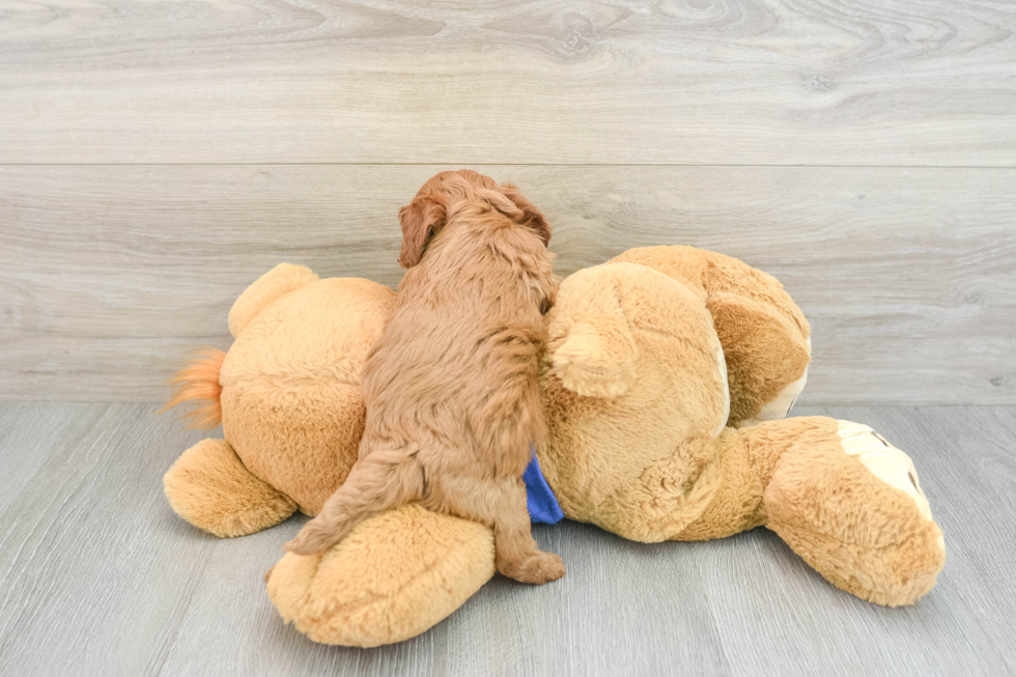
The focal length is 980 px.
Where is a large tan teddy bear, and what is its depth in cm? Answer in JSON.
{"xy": [607, 452], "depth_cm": 78.3}
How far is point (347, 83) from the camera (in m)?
0.917
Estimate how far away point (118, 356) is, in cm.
104.5
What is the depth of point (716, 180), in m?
0.957
